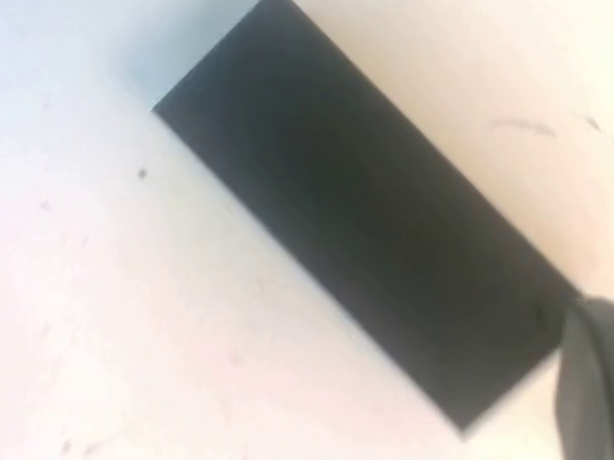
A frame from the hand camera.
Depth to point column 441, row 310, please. 31.4 centimeters.
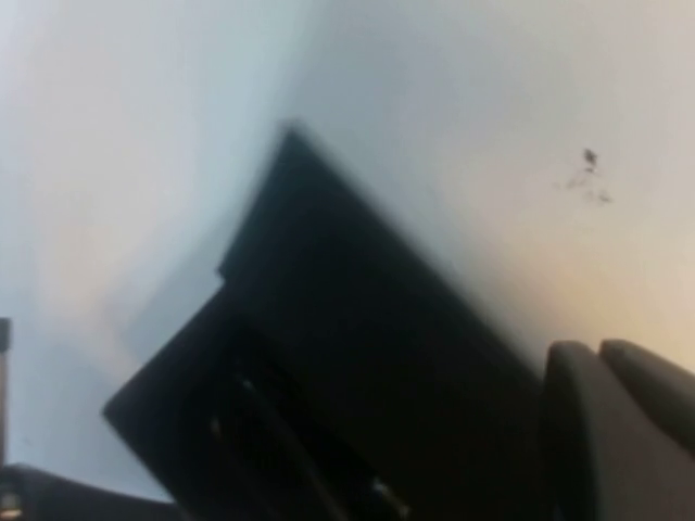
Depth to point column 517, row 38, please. 20.9 centimeters.
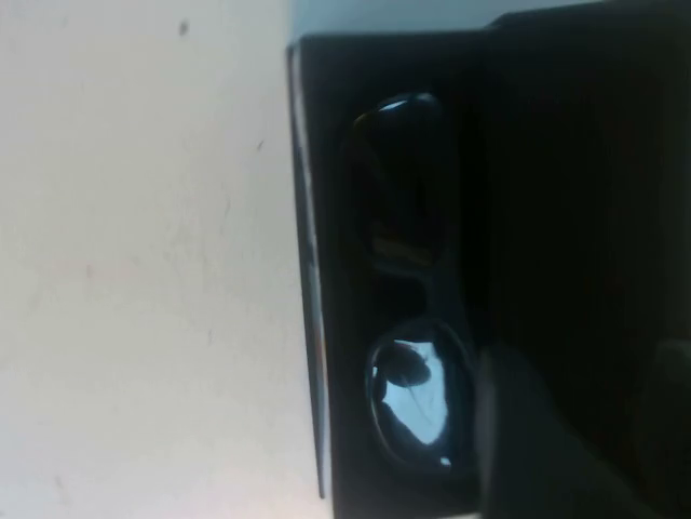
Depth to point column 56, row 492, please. 23.7 centimeters.
